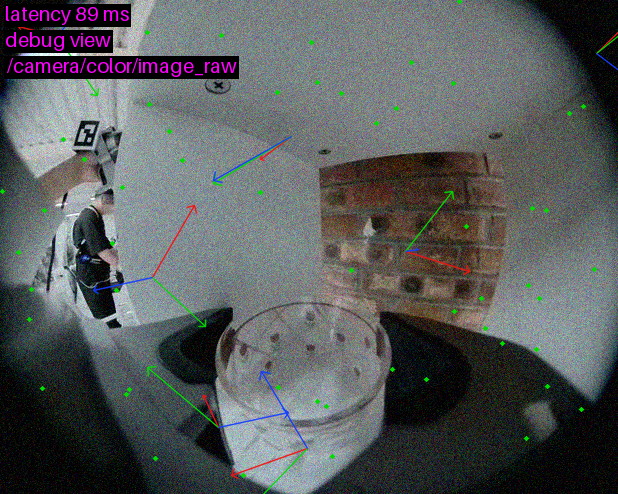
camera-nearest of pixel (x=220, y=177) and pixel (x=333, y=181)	pixel (x=220, y=177)
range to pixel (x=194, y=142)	0.08 metres
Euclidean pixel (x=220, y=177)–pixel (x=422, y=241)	0.31 metres
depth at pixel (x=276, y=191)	0.15 metres
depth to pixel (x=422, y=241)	0.23 metres
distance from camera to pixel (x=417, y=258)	0.24 metres
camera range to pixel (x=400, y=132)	0.11 metres
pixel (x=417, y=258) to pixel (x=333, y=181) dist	0.23 metres
